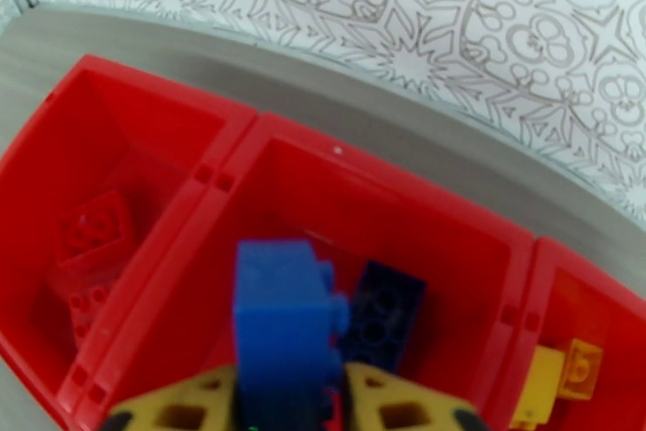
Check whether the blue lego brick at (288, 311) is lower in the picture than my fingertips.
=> no
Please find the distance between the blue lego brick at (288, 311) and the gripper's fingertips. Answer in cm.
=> 3.6 centimeters
